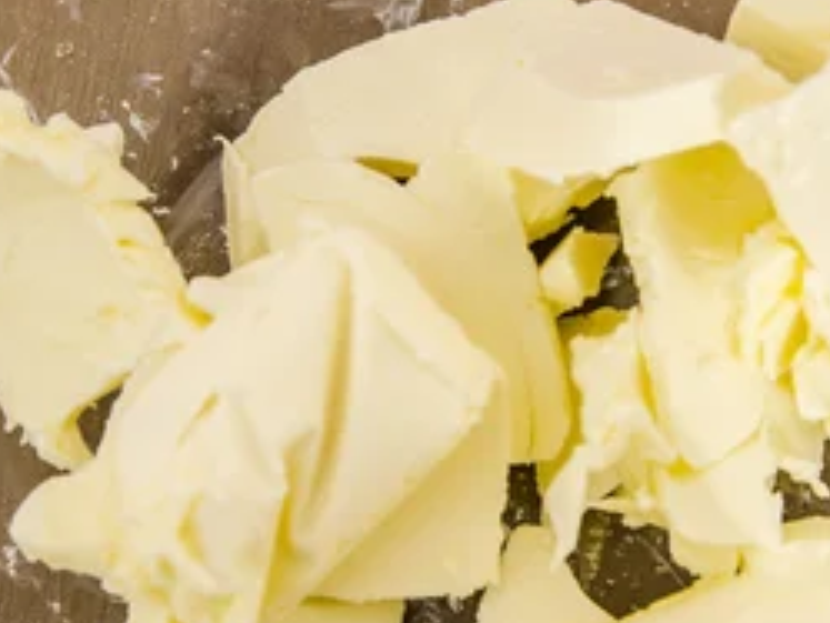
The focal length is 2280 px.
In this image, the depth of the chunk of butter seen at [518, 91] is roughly 25.5 centimetres.
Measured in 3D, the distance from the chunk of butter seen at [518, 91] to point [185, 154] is 5.7 centimetres.
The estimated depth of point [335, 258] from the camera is 24.9 centimetres.
